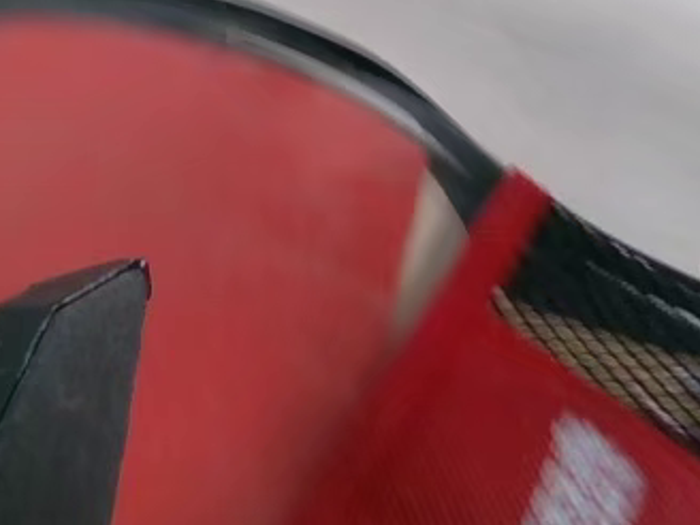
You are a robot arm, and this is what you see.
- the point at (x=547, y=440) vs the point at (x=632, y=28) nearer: the point at (x=547, y=440)
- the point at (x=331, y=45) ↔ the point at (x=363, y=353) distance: 11.8 cm
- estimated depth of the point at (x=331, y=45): 25.6 cm
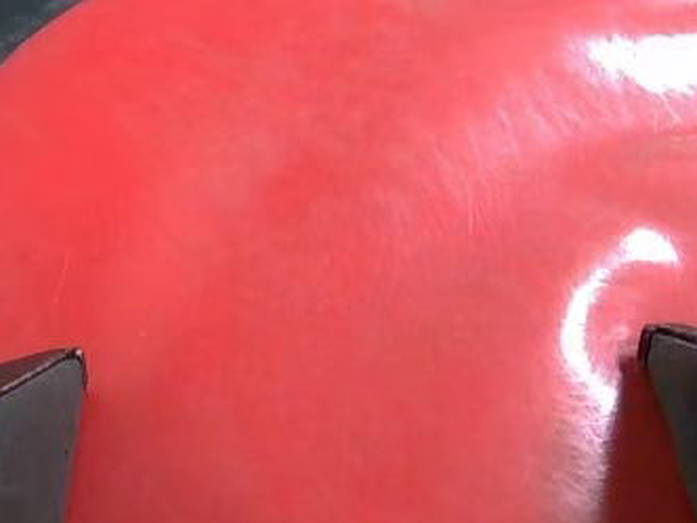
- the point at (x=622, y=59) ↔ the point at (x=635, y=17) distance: 1.0 cm
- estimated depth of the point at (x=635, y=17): 14.3 cm
